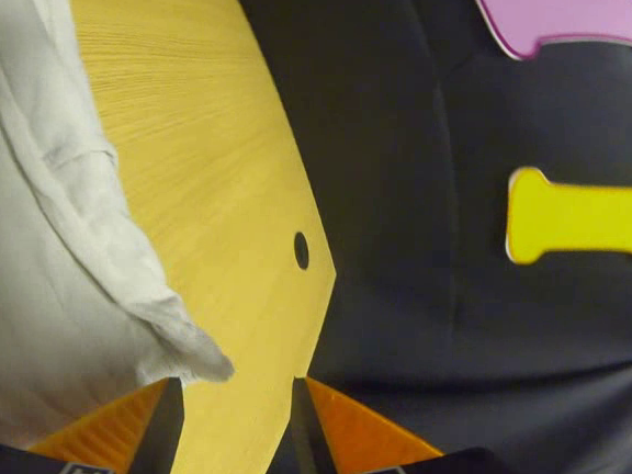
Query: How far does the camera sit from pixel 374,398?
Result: 63.3 centimeters
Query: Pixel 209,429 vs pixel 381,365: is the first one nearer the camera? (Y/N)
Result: Y
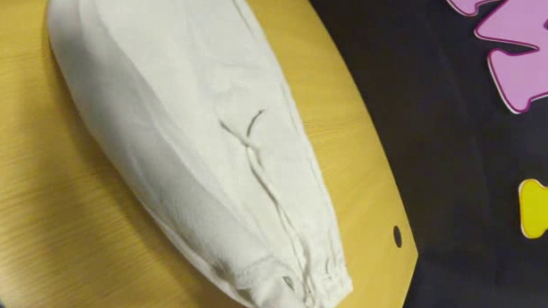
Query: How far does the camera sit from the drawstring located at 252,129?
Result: 29.8 centimeters
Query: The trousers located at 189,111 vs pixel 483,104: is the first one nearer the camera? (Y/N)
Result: Y
